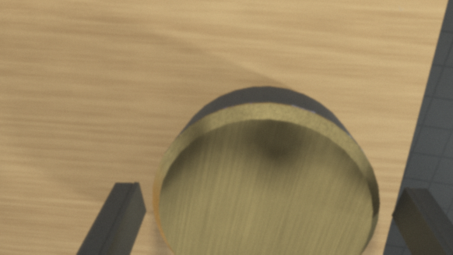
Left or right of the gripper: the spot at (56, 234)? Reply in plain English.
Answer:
Going by the photo, left.
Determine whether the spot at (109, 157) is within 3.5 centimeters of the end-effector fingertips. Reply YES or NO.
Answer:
NO
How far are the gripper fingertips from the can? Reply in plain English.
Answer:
0.7 centimeters in a straight line.
